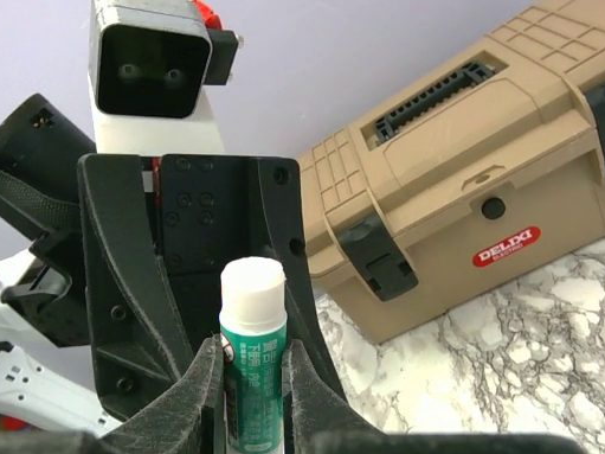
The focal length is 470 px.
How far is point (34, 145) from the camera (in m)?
0.229
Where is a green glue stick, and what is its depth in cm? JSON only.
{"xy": [251, 317], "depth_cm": 12.5}
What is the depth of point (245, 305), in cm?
12.4
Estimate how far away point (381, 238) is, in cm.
48.9
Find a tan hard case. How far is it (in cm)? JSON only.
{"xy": [401, 208], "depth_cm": 49.1}
